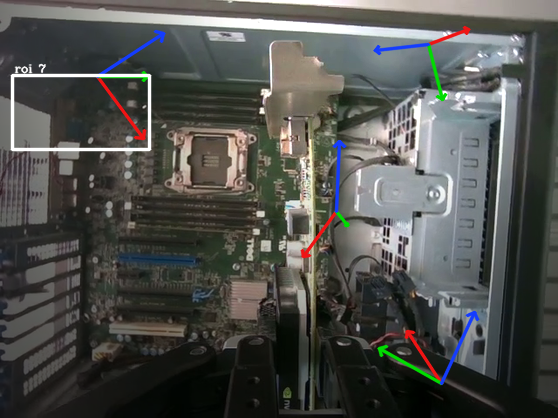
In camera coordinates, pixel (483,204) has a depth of 320 mm.
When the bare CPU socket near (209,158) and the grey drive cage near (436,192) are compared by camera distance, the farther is the bare CPU socket.
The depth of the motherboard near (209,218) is 395 mm.
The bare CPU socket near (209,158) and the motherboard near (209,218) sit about 68 mm from each other.
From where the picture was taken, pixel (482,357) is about 283 mm away.
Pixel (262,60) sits 332 mm from the camera.
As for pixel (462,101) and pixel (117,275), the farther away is pixel (117,275).
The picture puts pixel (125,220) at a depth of 397 mm.
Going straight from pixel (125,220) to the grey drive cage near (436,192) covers 335 mm.
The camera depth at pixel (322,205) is 400 mm.
